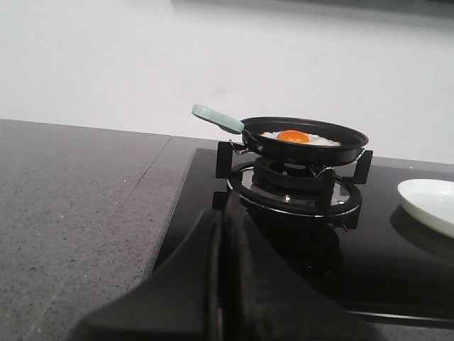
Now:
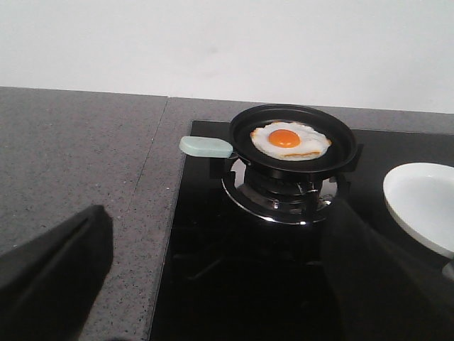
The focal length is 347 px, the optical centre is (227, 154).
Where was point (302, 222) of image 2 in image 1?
[317, 215]
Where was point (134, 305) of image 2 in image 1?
[129, 266]
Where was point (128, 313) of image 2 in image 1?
[121, 272]
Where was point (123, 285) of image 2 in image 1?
[117, 250]
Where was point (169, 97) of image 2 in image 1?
[173, 136]
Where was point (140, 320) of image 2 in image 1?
[135, 277]
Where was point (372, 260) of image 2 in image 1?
on the gripper
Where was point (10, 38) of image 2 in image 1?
[28, 71]
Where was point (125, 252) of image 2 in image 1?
[122, 227]
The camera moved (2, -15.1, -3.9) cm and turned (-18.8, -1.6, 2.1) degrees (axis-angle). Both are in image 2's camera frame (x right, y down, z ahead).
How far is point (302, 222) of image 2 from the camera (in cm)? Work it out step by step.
In image 1: (317, 215)
Lens distortion: small
Corrected for the turn = (317, 215) rotated by (18.8, 1.6, -2.1) degrees = (327, 97)
Shift in y = 97 - 222 = -125 px
Pixels from centre = 97 - 154 = -57 px
Depth = (focal length · move down - pixels from centre · move ahead) / shift = (347 · (-15.1) - (-57) · (-3.9)) / (-125) = (-5239.7 - 222.3) / (-125) = -5462 / (-125) = 43.7 cm
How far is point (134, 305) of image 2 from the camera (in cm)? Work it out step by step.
In image 1: (129, 266)
Lens distortion: small
Corrected for the turn = (129, 266) rotated by (18.8, 1.6, -2.1) degrees = (146, 151)
Shift in y = 151 - 305 = -154 px
Pixels from centre = 151 - 154 = -3 px
Depth = (focal length · move down - pixels from centre · move ahead) / shift = (347 · (-15.1) - (-3) · (-3.9)) / (-154) = (-5239.7 - 11.7) / (-154) = -5251.4 / (-154) = 34.1 cm
